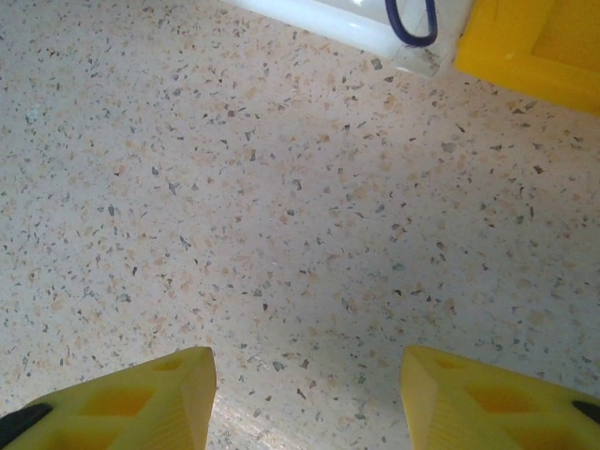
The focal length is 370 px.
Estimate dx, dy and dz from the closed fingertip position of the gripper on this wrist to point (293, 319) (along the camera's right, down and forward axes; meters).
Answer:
(-0.004, -0.003, 0.036)

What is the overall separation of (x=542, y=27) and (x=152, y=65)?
0.483ft

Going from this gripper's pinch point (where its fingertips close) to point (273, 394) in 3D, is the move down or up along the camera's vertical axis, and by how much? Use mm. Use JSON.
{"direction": "down", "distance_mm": 24}

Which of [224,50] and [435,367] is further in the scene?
[224,50]

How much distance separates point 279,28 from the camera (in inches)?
5.70

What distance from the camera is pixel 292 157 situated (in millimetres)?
137

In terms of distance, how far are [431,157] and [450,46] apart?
0.039 meters

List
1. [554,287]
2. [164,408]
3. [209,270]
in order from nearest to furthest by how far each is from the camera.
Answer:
[164,408] < [554,287] < [209,270]

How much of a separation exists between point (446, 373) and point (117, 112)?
0.165m

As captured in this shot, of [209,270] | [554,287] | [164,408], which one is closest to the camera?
[164,408]

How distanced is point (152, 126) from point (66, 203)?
5.5cm

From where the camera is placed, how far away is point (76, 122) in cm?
17.0

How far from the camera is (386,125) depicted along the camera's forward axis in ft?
0.420

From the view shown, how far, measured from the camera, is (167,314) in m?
0.144

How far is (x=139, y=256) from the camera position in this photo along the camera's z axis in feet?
0.496

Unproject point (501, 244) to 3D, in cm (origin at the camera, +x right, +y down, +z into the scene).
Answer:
(6.2, 0.5, 11.3)

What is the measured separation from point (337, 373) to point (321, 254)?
0.040 m

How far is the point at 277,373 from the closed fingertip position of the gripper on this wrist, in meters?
0.041

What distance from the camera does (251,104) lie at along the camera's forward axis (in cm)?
14.4

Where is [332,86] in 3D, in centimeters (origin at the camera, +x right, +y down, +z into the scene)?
(1.1, -5.3, 13.6)

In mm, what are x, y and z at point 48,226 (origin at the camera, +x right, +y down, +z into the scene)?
(-117, -1, 168)

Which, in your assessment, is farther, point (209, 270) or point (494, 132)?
point (209, 270)

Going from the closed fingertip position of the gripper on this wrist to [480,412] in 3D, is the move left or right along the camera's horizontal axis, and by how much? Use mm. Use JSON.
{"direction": "right", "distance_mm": 28}

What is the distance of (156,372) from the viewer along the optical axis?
0.249 ft

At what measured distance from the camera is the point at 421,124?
0.409 ft

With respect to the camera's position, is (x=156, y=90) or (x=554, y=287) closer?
(x=554, y=287)

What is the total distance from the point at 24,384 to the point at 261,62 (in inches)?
6.81
